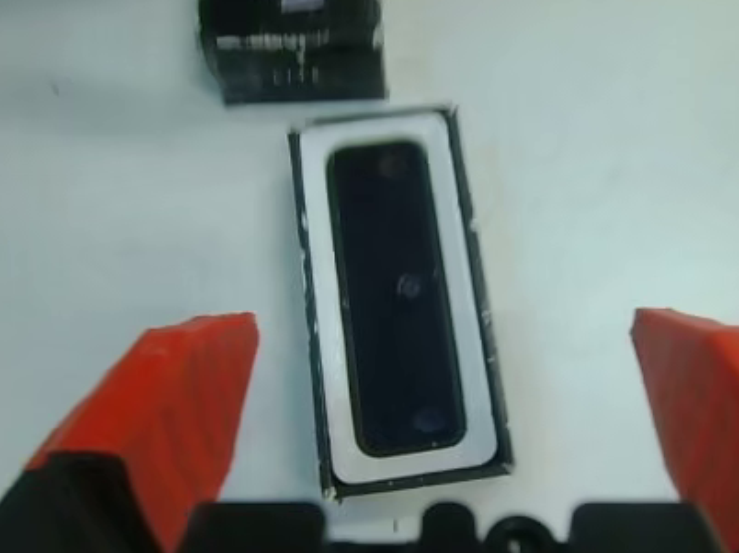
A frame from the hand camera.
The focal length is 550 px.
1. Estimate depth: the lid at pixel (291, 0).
0.177 m
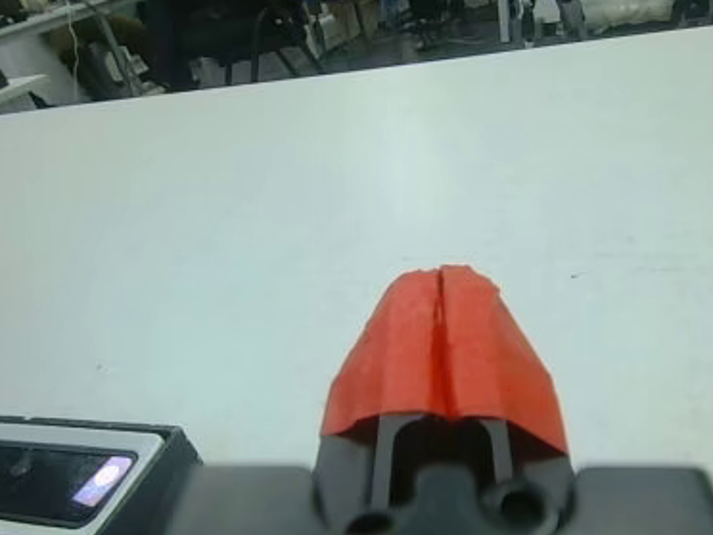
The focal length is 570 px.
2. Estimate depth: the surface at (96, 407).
0.255 m
